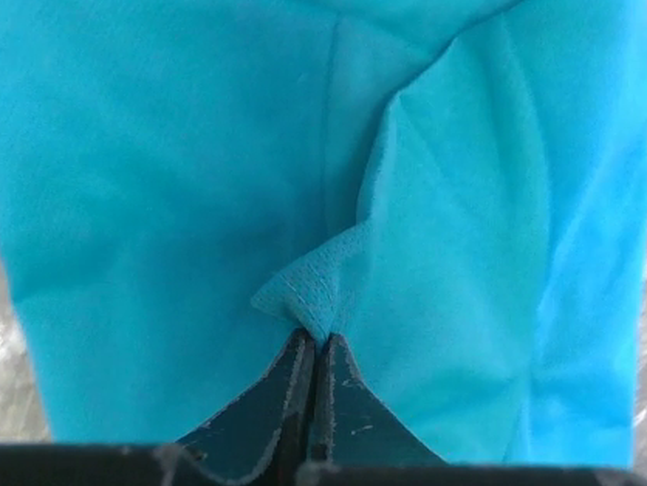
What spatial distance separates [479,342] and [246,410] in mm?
130

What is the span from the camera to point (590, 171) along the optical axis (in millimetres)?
199

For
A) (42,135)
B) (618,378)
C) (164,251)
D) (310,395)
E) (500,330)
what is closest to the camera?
(310,395)

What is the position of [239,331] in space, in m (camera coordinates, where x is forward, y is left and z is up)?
(0.189, 0.026, -0.028)

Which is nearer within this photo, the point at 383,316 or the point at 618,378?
the point at 383,316

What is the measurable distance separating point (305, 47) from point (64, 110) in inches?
2.71

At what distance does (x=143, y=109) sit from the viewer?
0.167m

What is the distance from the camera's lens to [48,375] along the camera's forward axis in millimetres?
172

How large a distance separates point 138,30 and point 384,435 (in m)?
0.128

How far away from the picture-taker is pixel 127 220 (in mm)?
172

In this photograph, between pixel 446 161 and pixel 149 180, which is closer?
pixel 149 180

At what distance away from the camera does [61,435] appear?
0.176 metres

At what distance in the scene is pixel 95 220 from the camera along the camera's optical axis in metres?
0.168

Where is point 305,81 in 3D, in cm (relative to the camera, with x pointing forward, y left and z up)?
(18.2, 0.5, 4.8)

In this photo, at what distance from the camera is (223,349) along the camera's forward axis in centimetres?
18.8

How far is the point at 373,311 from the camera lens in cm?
19.1

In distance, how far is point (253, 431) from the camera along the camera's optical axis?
0.085 m

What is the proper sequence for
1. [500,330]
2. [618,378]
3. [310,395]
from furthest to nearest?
[618,378], [500,330], [310,395]

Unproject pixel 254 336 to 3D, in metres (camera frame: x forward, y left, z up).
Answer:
(0.190, 0.021, -0.029)

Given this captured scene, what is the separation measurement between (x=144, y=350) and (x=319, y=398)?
0.093 m

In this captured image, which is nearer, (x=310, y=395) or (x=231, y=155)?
(x=310, y=395)

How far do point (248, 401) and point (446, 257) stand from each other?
11.5 centimetres

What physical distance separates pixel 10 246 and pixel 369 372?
110mm
